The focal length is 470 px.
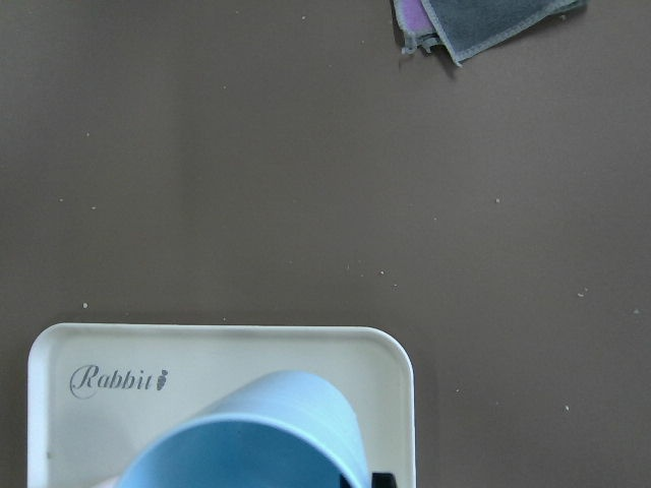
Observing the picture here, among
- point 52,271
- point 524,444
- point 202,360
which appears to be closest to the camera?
point 524,444

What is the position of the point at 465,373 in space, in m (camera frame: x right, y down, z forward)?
(0.097, 0.092, 0.330)

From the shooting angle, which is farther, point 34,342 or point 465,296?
point 34,342

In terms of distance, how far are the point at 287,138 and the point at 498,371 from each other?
228 millimetres

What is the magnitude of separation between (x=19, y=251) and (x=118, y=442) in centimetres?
18.1

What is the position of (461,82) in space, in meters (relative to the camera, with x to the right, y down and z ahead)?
(0.097, -0.115, 0.338)

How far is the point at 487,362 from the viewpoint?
328 mm

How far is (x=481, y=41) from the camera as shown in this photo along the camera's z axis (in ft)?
1.090

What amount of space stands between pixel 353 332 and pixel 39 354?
258 millimetres

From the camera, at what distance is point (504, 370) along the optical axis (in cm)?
32.6

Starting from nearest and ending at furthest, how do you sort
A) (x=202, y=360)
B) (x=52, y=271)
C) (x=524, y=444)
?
1. (x=524, y=444)
2. (x=202, y=360)
3. (x=52, y=271)

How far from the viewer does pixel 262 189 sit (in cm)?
36.2

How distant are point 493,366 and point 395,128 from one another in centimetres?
18.3

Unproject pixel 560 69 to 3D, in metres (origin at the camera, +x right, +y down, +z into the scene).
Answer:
(0.163, -0.120, 0.326)

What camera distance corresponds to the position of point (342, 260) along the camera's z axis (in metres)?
0.349

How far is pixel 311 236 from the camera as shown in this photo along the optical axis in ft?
1.161

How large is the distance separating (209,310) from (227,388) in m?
0.061

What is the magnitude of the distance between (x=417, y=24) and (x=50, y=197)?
0.326 meters

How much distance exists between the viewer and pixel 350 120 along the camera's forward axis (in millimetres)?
352

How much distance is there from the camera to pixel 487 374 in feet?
1.074

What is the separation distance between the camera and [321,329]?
34.2 centimetres

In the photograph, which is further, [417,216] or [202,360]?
[202,360]

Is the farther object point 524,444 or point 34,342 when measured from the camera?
point 34,342
